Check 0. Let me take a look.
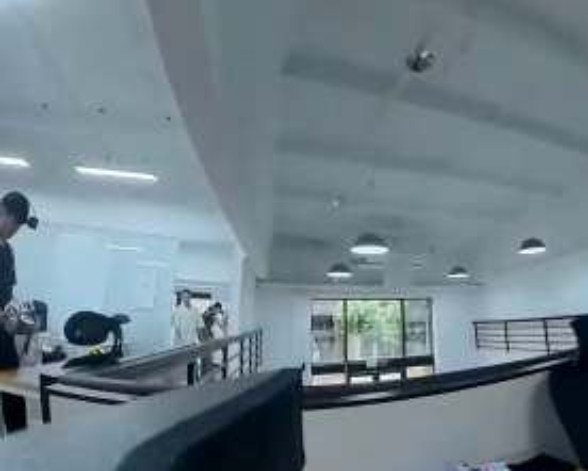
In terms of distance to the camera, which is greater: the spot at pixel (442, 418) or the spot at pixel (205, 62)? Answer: the spot at pixel (205, 62)
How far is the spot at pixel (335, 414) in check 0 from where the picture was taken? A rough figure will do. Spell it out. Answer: seventy-five centimetres
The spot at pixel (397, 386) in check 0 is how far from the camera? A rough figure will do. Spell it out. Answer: eighty-three centimetres
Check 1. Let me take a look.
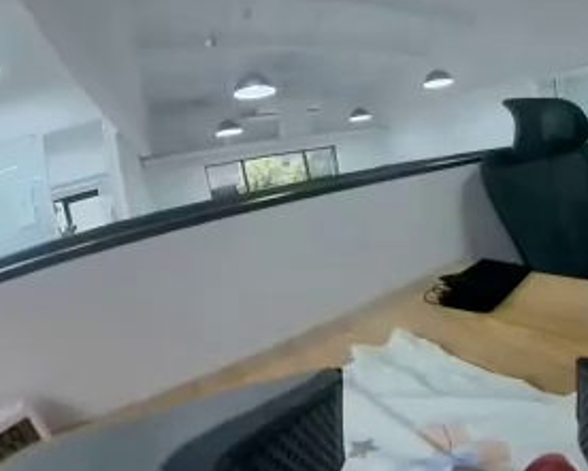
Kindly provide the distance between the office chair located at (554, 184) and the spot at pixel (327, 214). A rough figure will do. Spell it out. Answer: sixty centimetres
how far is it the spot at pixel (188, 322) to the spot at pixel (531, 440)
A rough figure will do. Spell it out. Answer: forty-eight centimetres
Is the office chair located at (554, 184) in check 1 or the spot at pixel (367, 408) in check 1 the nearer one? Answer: the spot at pixel (367, 408) in check 1
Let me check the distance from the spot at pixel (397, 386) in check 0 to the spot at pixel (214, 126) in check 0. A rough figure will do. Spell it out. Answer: one hundred sixty-five centimetres
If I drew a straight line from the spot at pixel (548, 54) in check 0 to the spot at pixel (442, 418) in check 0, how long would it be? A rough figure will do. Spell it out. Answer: three hundred thirty-three centimetres
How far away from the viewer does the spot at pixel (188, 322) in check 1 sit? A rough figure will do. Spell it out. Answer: fifty-three centimetres
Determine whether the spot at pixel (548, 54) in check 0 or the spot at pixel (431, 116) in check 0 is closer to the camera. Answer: the spot at pixel (548, 54) in check 0
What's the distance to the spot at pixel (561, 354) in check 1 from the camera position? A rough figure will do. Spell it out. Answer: twenty-nine centimetres
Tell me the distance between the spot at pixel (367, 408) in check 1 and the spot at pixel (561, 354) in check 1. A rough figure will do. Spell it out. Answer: twenty-five centimetres
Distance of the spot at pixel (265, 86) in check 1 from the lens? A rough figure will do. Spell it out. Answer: three hundred eighty-seven centimetres
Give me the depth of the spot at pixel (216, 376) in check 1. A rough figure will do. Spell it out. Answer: fifty-four centimetres
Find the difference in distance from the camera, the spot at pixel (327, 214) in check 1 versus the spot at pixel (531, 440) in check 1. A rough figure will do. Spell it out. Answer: thirty-eight centimetres
